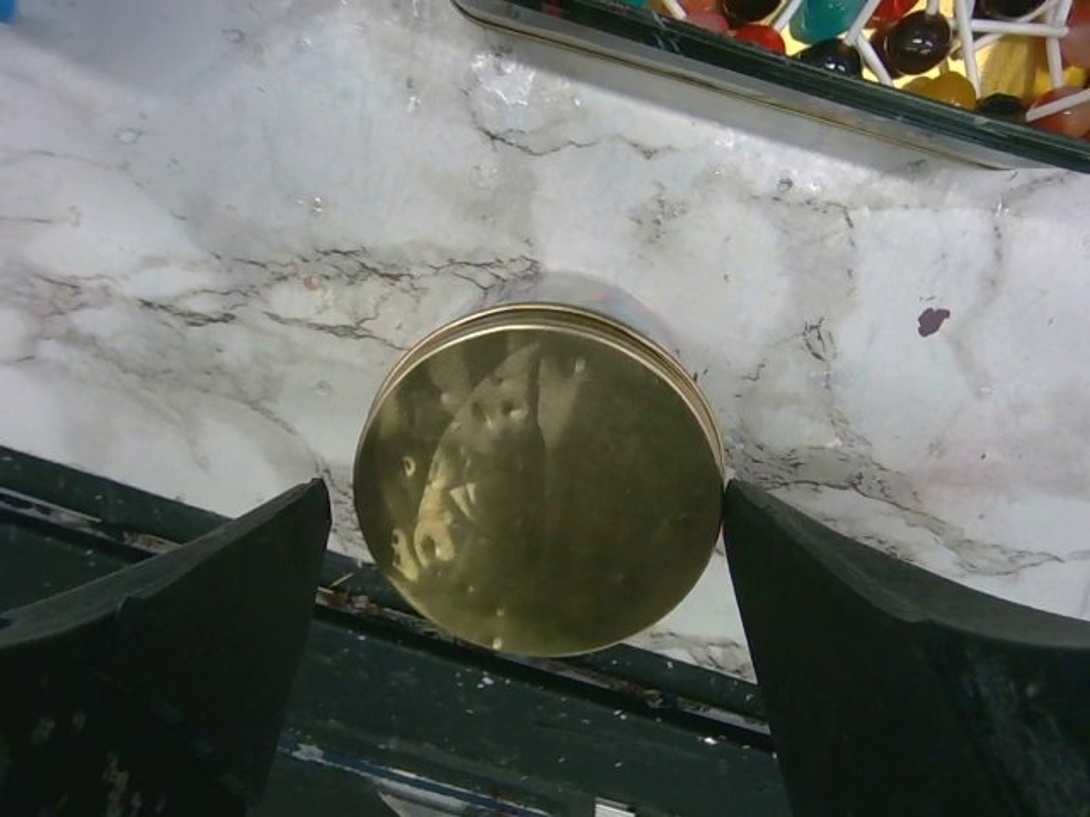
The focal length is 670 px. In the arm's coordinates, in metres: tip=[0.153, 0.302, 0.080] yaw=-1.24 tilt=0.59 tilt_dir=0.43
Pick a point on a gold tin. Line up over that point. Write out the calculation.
Gold tin: pixel (539, 458)
Spot straight below the gripper: (524, 500)
Error right in the image: about 0.004 m
Error up in the image: about 0.011 m
Image right, in the arm's axes = (cos(yaw), sin(yaw)) = (cos(-1.24), sin(-1.24)) = (0.325, -0.946)
Image up, in the arm's axes = (-sin(yaw), cos(yaw)) = (0.946, 0.325)
Move = error right * image right + error up * image up = 0.004 * (0.325, -0.946) + 0.011 * (0.946, 0.325) = (0.012, 0.000) m
Target = tip + move = (0.153, 0.302) + (0.012, 0.000) = (0.165, 0.302) m
Length of the move = sqrt(0.012^2 + 0.000^2) = 0.012 m
Already lined up (within 0.02 m)? 0.012 < 0.02, so yes
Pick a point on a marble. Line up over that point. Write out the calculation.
Marble: pixel (259, 191)
Spot straight below the gripper: (524, 500)
Error right in the image: about -0.083 m
Error up in the image: about 0.071 m
Image right, in the arm's axes = (cos(yaw), sin(yaw)) = (cos(-1.24), sin(-1.24)) = (0.325, -0.946)
Image up, in the arm's axes = (-sin(yaw), cos(yaw)) = (0.946, 0.325)
Move = error right * image right + error up * image up = -0.083 * (0.325, -0.946) + 0.071 * (0.946, 0.325) = (0.040, 0.102) m
Target = tip + move = (0.153, 0.302) + (0.040, 0.102) = (0.193, 0.404) m
Length of the move = sqrt(0.040^2 + 0.102^2) = 0.110 m
Already lined up (within 0.02 m)? 0.110 >= 0.02, so no
